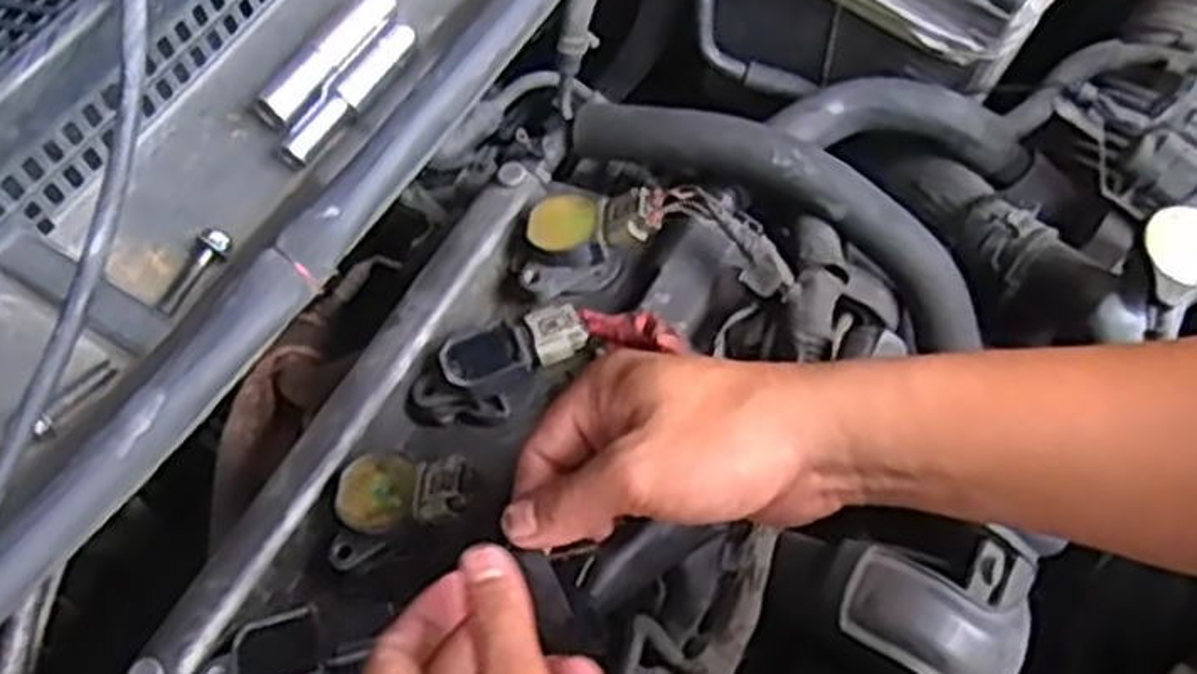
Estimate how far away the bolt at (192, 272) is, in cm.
36.6
